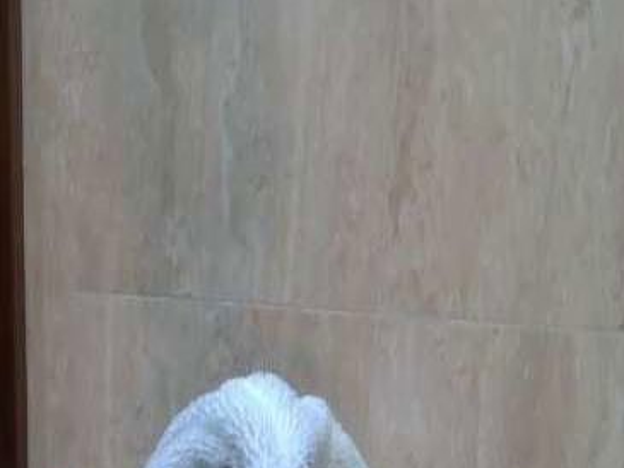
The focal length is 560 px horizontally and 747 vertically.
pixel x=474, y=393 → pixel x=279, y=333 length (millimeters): 119
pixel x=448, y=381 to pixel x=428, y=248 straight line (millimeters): 61
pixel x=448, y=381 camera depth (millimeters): 340
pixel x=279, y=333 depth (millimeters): 329
